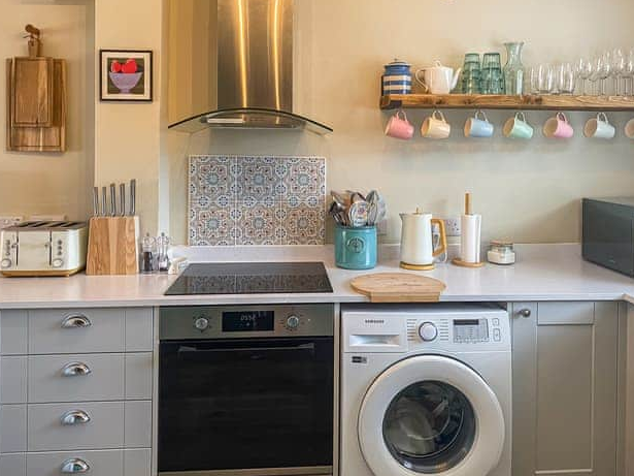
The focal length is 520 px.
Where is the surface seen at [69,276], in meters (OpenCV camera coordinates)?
(-0.99, 0.15, 2.09)

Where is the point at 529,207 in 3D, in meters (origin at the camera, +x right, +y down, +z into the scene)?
(1.05, -0.15, 2.58)

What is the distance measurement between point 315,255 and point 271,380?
800 mm

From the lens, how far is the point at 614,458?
1.94 meters

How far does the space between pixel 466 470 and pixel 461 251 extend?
97 cm

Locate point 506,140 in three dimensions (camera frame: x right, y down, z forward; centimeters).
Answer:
(92, -47, 255)

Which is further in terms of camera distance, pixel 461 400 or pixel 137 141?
pixel 137 141

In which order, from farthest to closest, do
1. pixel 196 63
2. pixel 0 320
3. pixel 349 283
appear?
pixel 196 63, pixel 349 283, pixel 0 320

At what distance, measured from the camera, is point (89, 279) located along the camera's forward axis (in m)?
2.06

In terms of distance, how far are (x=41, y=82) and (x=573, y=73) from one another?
94.9 inches

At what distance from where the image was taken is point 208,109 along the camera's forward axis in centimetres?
243

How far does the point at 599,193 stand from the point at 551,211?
0.85 feet

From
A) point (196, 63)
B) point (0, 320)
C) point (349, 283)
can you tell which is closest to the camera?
point (0, 320)

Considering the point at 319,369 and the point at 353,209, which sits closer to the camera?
the point at 319,369

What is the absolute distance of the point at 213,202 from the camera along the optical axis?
246 cm

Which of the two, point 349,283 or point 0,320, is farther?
point 349,283

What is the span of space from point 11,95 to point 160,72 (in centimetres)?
68

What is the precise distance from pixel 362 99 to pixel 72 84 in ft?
4.37

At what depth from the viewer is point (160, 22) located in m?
2.22

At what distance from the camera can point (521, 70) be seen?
2.40 metres

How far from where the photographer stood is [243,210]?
2.48 m

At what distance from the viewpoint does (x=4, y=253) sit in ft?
6.65

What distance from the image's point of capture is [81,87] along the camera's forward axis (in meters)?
2.38
